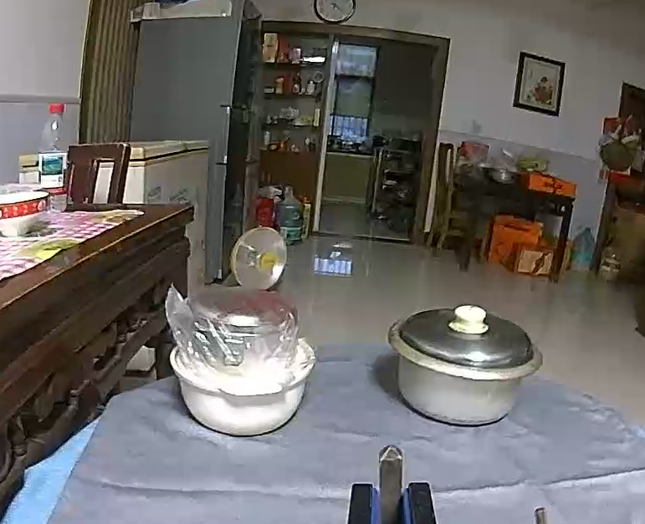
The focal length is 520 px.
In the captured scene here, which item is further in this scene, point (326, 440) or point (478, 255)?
point (478, 255)

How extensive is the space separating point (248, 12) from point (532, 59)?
9.354 feet

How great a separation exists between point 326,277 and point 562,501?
119.63 inches

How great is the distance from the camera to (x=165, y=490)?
48.5cm

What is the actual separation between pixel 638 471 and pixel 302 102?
180.81 inches

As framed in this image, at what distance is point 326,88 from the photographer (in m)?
4.675

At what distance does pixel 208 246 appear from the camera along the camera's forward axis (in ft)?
9.669

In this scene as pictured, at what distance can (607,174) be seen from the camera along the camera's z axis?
456.0 centimetres

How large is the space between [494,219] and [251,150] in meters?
2.172

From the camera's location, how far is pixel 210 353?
1.870 ft

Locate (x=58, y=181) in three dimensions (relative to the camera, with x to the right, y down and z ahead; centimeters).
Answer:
(-53.9, -18.6, 95.2)

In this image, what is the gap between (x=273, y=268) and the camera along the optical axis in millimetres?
2837

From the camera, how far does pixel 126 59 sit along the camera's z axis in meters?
2.774

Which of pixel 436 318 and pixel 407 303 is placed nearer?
pixel 436 318

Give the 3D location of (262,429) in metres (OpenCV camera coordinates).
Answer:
(-0.076, 0.200, 0.597)

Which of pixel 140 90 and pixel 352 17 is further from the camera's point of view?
pixel 352 17

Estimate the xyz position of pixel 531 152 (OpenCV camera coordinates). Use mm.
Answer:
(1959, -1124, 4605)

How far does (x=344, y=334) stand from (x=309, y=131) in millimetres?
2761

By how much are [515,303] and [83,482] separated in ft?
10.666

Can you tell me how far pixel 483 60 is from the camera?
14.569 ft

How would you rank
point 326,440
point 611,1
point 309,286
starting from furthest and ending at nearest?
point 611,1
point 309,286
point 326,440

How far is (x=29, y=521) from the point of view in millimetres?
401

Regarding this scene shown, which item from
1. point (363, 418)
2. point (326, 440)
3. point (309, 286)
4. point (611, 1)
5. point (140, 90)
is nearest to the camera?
point (326, 440)
